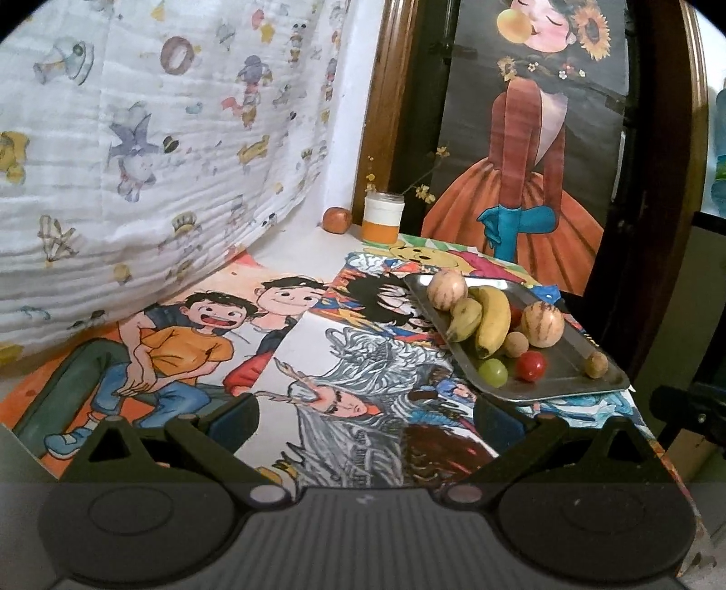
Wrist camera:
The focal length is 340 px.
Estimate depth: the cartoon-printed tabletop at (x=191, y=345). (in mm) 249 mm
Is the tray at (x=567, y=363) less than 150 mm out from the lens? no
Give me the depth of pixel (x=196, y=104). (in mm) 223 mm
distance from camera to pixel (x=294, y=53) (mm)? 338 mm
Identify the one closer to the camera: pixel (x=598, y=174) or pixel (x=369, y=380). pixel (x=369, y=380)
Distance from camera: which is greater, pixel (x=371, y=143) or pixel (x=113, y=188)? pixel (x=371, y=143)
